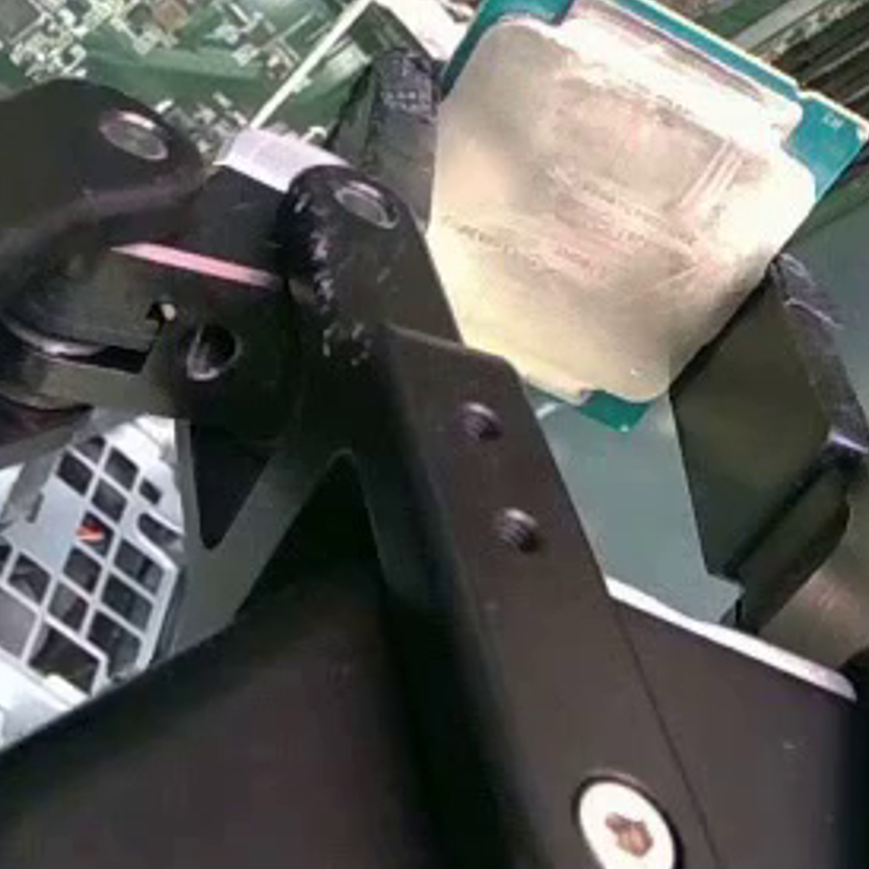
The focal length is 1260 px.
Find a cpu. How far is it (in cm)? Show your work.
Pixel: (616, 198)
Edges: (439, 104), (756, 285)
Span in pixels = √((756 - 439)² + (285 - 104)²) = 365 px
Physical span ≈ 4.2 cm
Distance from the camera = focal length · physical span / span in pixels = 1260 · 4.2 / 365 = 14.5 cm
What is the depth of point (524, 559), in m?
0.078
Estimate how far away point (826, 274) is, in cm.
30.7
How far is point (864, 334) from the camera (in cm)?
28.4
